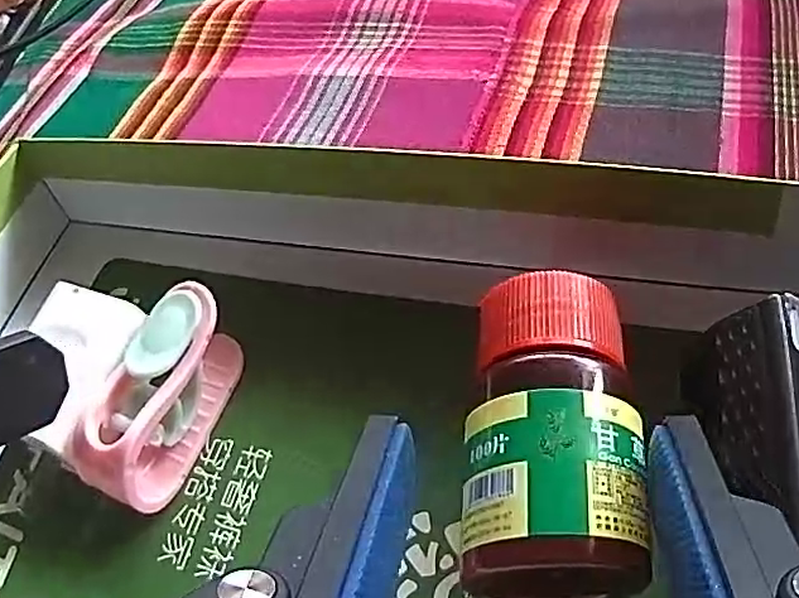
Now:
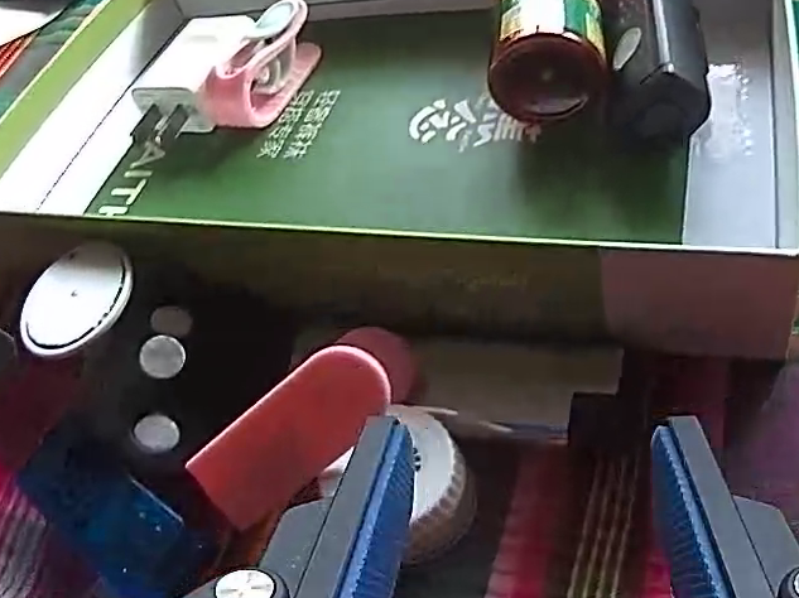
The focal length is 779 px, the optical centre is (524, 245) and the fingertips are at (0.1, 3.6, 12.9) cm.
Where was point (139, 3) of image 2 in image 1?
[5, 207]
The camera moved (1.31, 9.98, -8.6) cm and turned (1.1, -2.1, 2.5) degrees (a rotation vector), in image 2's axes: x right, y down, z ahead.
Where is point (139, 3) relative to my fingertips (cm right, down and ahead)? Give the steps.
Match in image 1: (5, 207)
Lens distortion: too large to triangulate
Estimated depth ≈ 27.5 cm
Right of the camera ≈ -15.5 cm
Down from the camera ≈ -9.8 cm
Offset = (right, down, depth) − fingertips = (-15.5, -9.8, 27.5) − (0.1, 3.6, 12.9) = (-15.6, -13.4, 14.6) cm
Between the fingers? no
